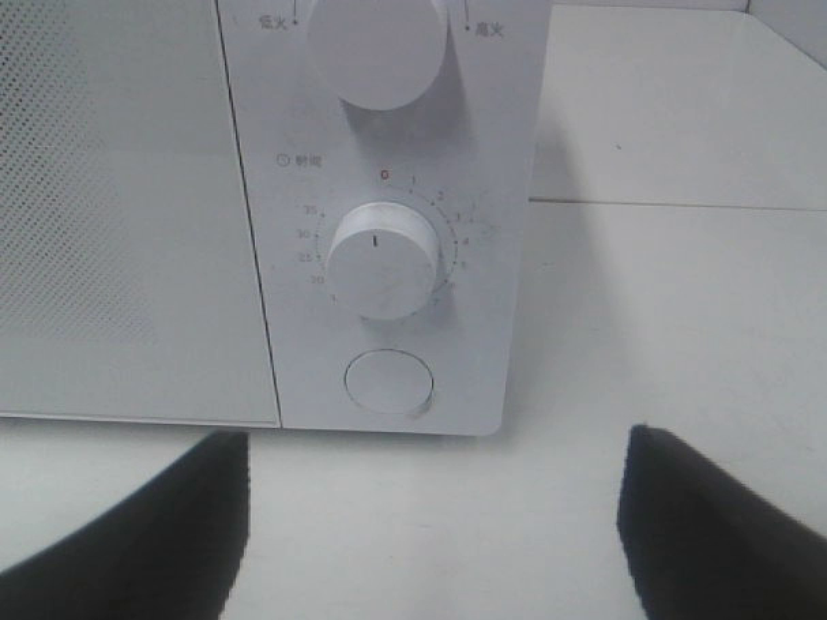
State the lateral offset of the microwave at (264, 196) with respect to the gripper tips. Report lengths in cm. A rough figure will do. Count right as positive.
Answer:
-5
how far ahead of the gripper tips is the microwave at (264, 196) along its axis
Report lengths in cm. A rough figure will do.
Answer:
12
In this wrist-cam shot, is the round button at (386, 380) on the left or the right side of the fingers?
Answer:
left
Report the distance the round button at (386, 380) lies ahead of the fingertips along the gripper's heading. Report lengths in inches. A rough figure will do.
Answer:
6
